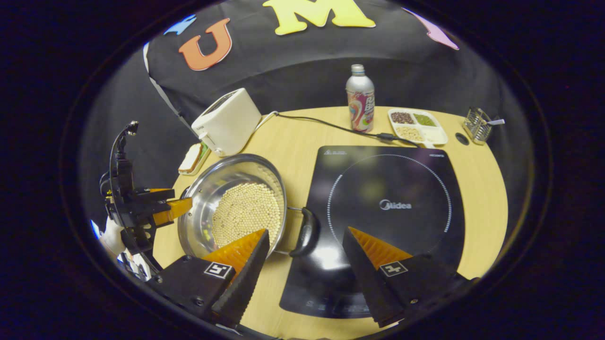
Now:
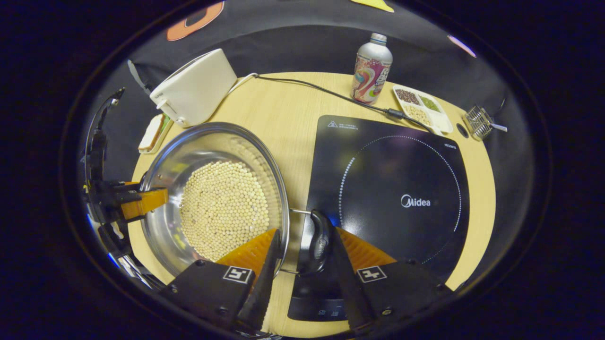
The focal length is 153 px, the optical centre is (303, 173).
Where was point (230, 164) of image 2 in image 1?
[255, 185]
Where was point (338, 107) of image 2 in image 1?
[340, 138]
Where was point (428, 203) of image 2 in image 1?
[408, 206]
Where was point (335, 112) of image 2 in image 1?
[336, 142]
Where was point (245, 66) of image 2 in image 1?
[266, 104]
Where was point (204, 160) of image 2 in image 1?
[235, 182]
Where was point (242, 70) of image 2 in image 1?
[264, 107]
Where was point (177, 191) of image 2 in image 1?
[212, 204]
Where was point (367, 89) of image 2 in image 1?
[359, 119]
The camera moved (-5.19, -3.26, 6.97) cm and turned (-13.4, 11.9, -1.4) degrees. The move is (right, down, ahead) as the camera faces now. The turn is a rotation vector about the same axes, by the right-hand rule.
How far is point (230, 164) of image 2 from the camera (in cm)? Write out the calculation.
Same point in image 1: (255, 185)
Lens distortion: too large to triangulate
Depth by eye ≈ 21.3 cm
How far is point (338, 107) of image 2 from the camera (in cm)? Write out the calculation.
Same point in image 1: (340, 138)
Lens distortion: too large to triangulate
Depth by eye ≈ 28.8 cm
